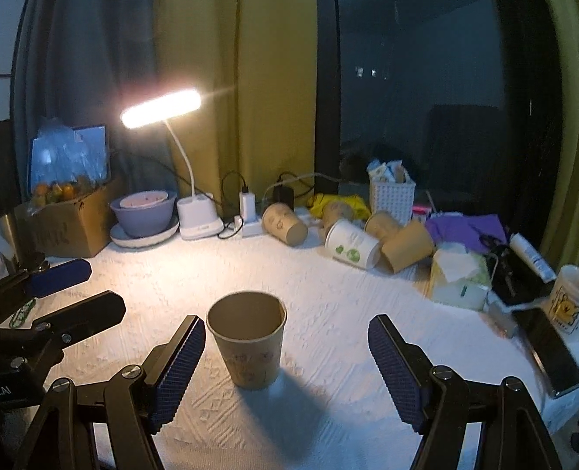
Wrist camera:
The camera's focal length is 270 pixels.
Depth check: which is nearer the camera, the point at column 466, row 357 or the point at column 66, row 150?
the point at column 466, row 357
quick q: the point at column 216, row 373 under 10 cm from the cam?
no
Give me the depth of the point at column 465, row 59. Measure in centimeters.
61.6 cm
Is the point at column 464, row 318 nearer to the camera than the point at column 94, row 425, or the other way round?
the point at column 94, row 425
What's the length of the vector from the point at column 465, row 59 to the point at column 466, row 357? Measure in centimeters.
91.9 cm
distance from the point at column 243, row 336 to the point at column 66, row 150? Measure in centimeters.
61.2 cm
